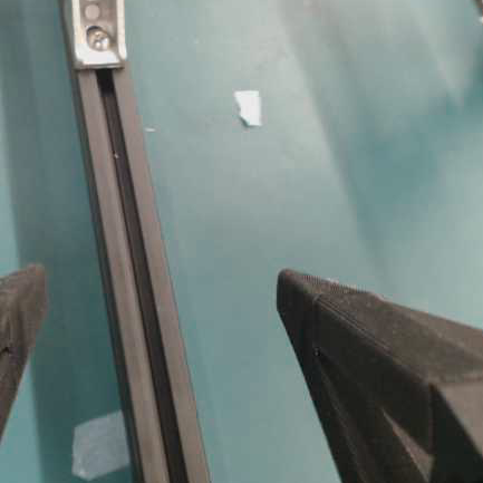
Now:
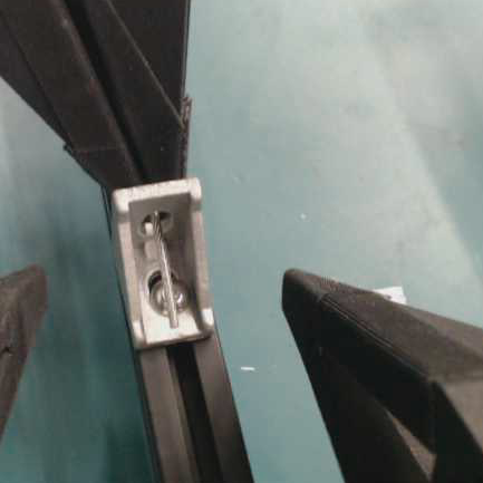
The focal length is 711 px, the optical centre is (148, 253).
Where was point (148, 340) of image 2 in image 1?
[84, 62]
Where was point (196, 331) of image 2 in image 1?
[115, 61]
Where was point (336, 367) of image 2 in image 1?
on the gripper
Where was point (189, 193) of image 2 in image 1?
out of view
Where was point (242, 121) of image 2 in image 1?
out of view
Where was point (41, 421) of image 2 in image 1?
[4, 138]
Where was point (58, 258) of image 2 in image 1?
[22, 43]
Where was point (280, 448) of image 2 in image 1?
[164, 173]
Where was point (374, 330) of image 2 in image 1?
on the gripper
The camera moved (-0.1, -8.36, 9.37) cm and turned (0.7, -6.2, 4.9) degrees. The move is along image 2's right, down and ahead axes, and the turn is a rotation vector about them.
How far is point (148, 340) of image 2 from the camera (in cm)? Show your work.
In image 1: (84, 62)
Lens distortion: small
With the camera's turn undone = (84, 62) rotated by (-0.7, 6.2, -4.9) degrees = (146, 75)
Disparity in y = 75 − 340 = -265 px
Pixels from centre = 75 − 253 = -178 px
Depth = (focal length × move down − pixels from centre × move ahead) / disparity = (711 × (-8.36) − (-178) × 9.37) / (-265) = (-5943.96 − (-1667.86)) / (-265) = -4276.1 / (-265) = 16.1 cm
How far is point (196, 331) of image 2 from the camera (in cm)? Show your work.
In image 1: (115, 61)
Lens distortion: small
With the camera's turn undone = (115, 61) rotated by (-0.7, 6.2, -4.9) degrees = (176, 71)
Disparity in y = 71 − 331 = -260 px
Pixels from centre = 71 − 253 = -182 px
Depth = (focal length × move down − pixels from centre × move ahead) / disparity = (711 × (-8.36) − (-182) × 9.37) / (-260) = (-5943.96 − (-1705.34)) / (-260) = -4238.62 / (-260) = 16.3 cm
